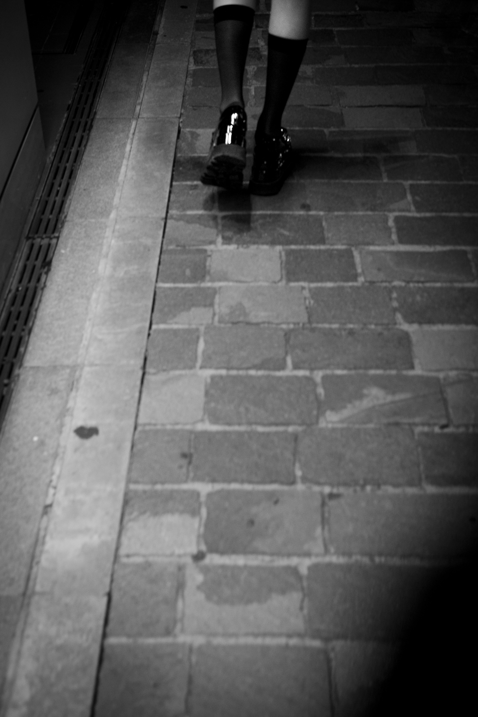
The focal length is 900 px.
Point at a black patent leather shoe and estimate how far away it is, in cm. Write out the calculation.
Location: (227, 150)
Opposite edges: (221, 186), (236, 104)
Span in pixels = √((236 − 221)² + (186 − 104)²) = 83 px
Actual span ≈ 21.6 cm
Distance from the camera = focal length × actual span ÷ span in pixels = 900 × 21.6 ÷ 83 = 234.2 cm
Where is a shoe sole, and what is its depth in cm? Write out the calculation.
Location: (225, 166)
Opposite edges: (215, 186), (236, 145)
Span in pixels = √((236 − 215)² + (186 − 145)²) = 46 px
Actual span ≈ 12.1 cm
Distance from the camera = focal length × actual span ÷ span in pixels = 900 × 12.1 ÷ 46 = 236.7 cm
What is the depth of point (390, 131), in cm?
272.9
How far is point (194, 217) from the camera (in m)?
2.423
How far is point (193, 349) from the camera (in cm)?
210.6
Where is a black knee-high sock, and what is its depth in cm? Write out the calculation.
Location: (232, 49)
Opposite edges: (231, 104), (233, 5)
Span in pixels = √((233 − 231)² + (104 − 5)²) = 99 px
Actual span ≈ 26.1 cm
Distance from the camera = focal length × actual span ÷ span in pixels = 900 × 26.1 ÷ 99 = 237.3 cm
